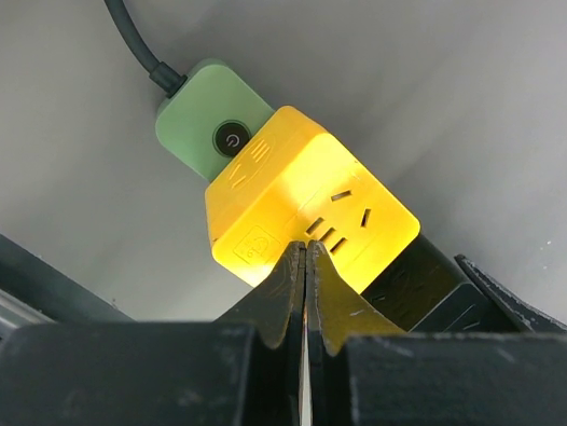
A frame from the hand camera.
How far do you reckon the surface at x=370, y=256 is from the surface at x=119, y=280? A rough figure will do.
6 inches

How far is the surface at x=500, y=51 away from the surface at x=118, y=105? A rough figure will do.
8 inches

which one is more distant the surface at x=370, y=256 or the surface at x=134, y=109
the surface at x=134, y=109

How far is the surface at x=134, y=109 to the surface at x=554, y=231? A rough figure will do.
11 inches

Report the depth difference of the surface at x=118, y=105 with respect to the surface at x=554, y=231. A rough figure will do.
-4 inches

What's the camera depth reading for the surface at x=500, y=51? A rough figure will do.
9 inches

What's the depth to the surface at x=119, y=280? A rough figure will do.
9 inches

